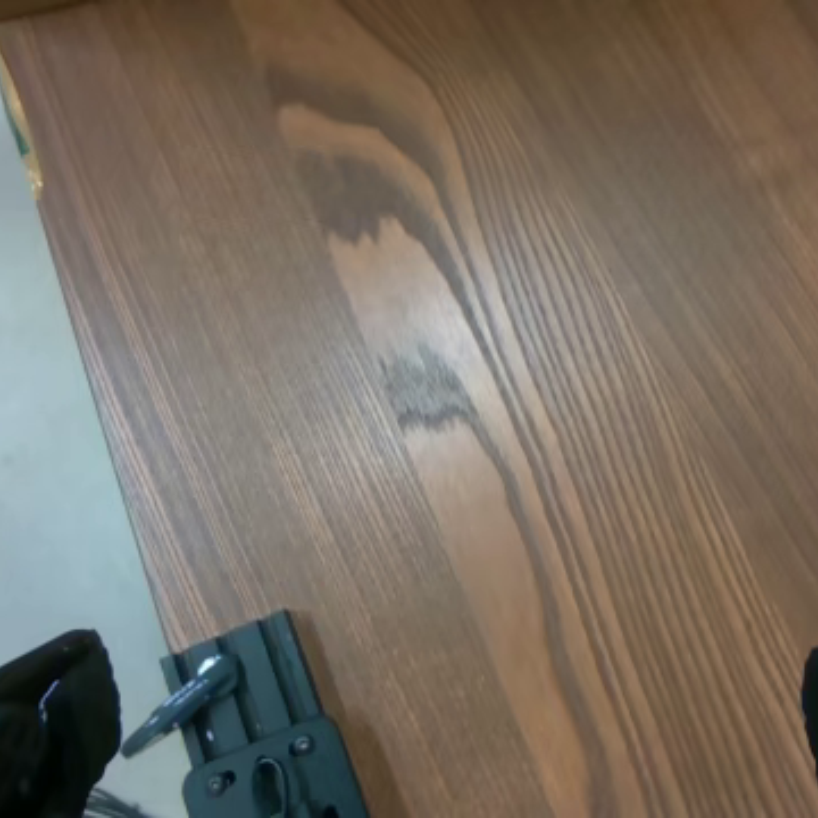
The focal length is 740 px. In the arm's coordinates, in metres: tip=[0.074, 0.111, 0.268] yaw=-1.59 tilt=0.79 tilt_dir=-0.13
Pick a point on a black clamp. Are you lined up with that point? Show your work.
Black clamp: at (271, 771)
Going straight down, the gripper lands at: (407, 661)
Gap right in the image ≈ -0.058 m
Gap up in the image ≈ -0.046 m
Image right, in the arm's axes = (cos(yaw), sin(yaw)) = (cos(-1.59), sin(-1.59)) = (-0.019, -1.000)
Image up, in the arm's axes = (-sin(yaw), cos(yaw)) = (1.000, -0.019)
Move = gap right × image right + gap up × image up = -0.058 × (-0.019, -1.000) + (-0.046) × (1.000, -0.019) = (-0.045, 0.059) m
Goal = tip + move = (0.074, 0.111) + (-0.045, 0.059) = (0.029, 0.170) m
Distance to move = √((-0.045)² + 0.059²) = 0.074 m
Lined up (within 0.02 m)? 0.074 ≥ 0.02, so no
